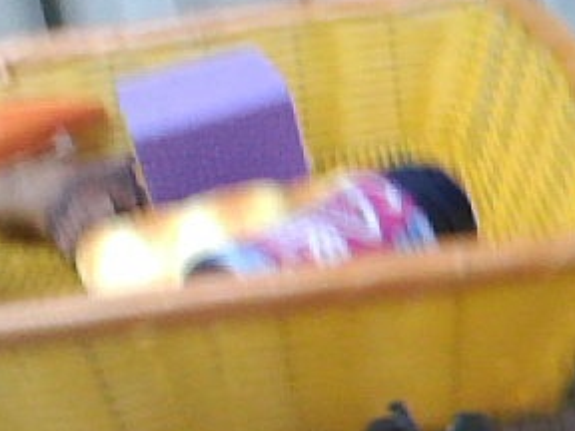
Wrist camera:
Is the spot at pixel [24, 140] further away from the camera than the spot at pixel [364, 388]? True or false? -> true
How far into the scene is the spot at pixel [572, 100], counting from the camera? Give it in mm. -> 287
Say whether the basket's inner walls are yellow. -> Yes, they're yellow.
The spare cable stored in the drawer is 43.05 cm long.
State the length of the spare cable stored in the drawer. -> The spare cable is 43.05 cm long.
What's the distance from my viewpoint to the spot at pixel [234, 364]? Give it in mm. -> 225
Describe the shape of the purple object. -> It is a block shape with flat faces and a rounded edge.
Looking at this photo, what's the depth of the purple cube at [214, 120]? Give it in mm. -> 357
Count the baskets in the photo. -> There is one basket.
